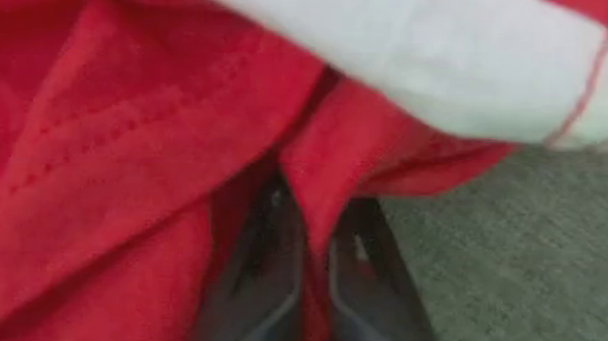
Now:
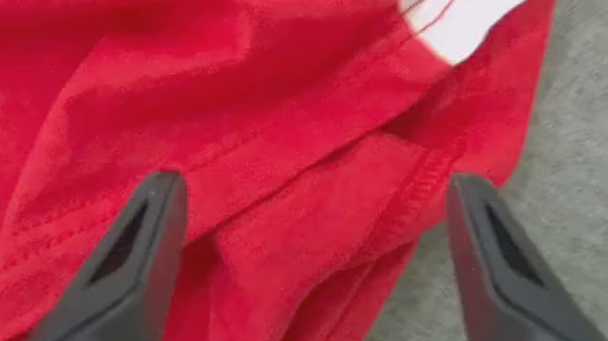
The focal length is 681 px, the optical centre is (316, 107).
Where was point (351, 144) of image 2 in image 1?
moved
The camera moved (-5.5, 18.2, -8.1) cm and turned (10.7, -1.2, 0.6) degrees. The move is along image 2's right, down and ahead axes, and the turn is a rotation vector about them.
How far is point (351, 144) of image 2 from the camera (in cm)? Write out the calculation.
In image 1: it moved, so can't triangulate
Estimated depth ≈ 14.2 cm
